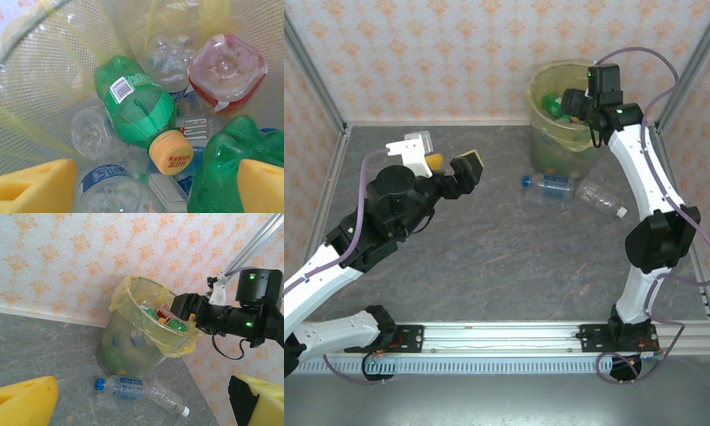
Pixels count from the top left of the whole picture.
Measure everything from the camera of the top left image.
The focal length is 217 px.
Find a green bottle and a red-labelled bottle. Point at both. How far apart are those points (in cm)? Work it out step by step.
Green bottle: pixel (138, 109), depth ≈ 17.9 cm
Red-labelled bottle: pixel (227, 71), depth ≈ 18.3 cm
Offset across the image ≈ 8.2 cm
Depth offset = 18.3 - 17.9 = 0.4 cm
Distance = sqrt(offset across the image^2 + depth offset^2) = sqrt(8.2^2 + 0.4^2) = 8.2 cm
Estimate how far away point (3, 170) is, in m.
0.15
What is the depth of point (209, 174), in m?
0.14
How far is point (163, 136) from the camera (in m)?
0.16
